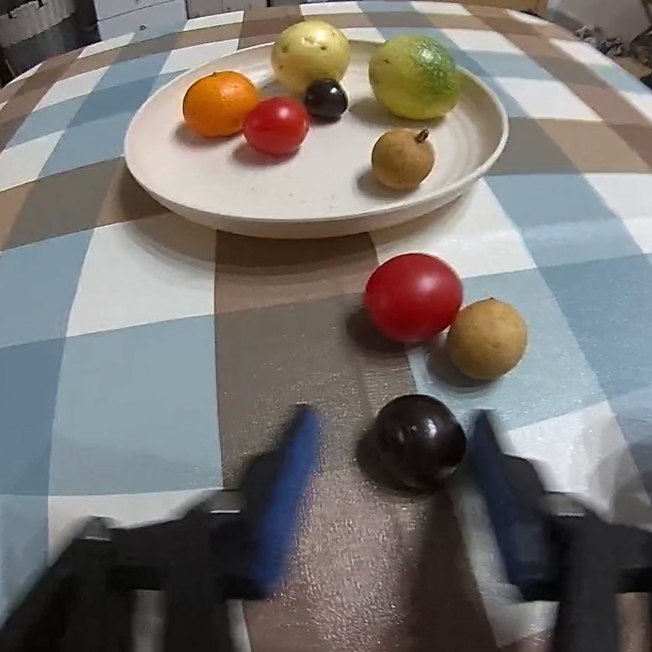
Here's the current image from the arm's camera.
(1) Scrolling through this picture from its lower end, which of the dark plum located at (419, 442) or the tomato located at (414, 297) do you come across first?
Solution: The dark plum.
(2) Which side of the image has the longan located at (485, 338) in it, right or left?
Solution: Right.
